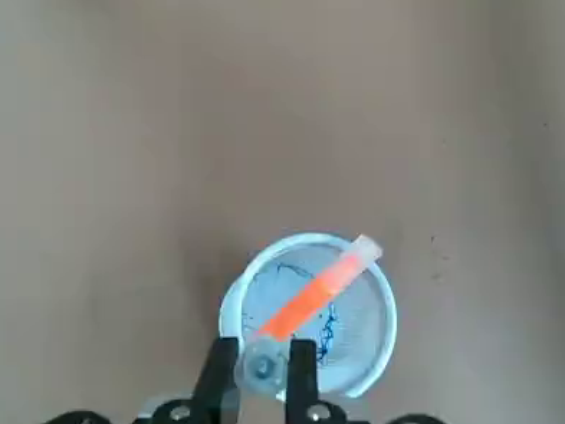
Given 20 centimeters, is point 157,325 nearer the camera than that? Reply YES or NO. NO
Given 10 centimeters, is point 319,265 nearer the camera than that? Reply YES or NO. NO
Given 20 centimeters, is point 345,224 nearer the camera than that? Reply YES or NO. NO
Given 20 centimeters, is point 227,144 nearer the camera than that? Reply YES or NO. NO
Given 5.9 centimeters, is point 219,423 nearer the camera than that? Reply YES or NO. NO
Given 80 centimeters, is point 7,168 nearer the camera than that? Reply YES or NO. YES
